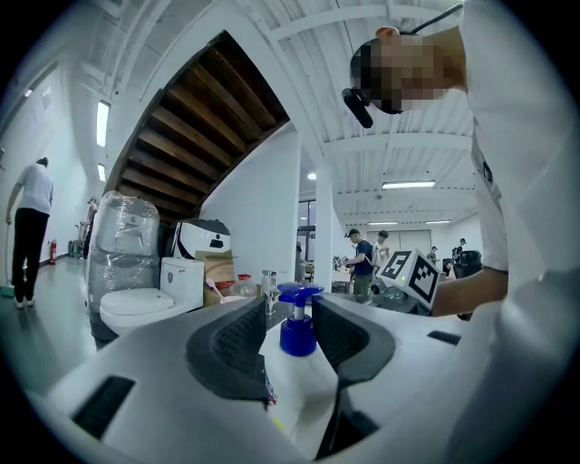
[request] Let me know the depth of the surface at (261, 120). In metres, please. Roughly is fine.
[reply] 1.44m
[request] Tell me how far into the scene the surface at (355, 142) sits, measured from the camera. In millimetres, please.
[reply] 1772mm
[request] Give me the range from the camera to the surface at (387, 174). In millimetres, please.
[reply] 2518mm
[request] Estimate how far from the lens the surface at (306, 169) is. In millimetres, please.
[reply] 3120mm
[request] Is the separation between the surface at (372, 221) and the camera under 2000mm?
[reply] no
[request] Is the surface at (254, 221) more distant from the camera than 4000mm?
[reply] no
